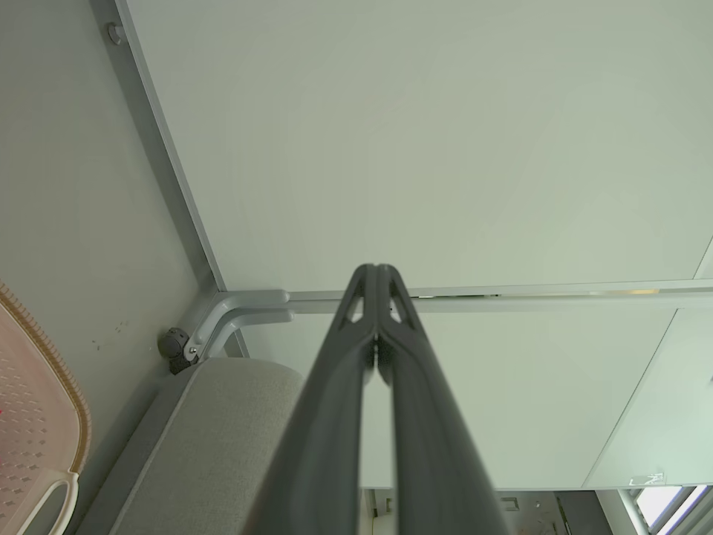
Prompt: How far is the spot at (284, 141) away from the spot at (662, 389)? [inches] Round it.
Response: 50 in

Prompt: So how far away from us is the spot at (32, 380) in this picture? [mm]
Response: 396 mm

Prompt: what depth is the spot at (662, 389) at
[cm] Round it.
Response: 106 cm

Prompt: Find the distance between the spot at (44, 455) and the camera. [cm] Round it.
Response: 41 cm

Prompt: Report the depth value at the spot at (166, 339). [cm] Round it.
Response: 79 cm

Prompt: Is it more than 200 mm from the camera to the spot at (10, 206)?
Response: yes

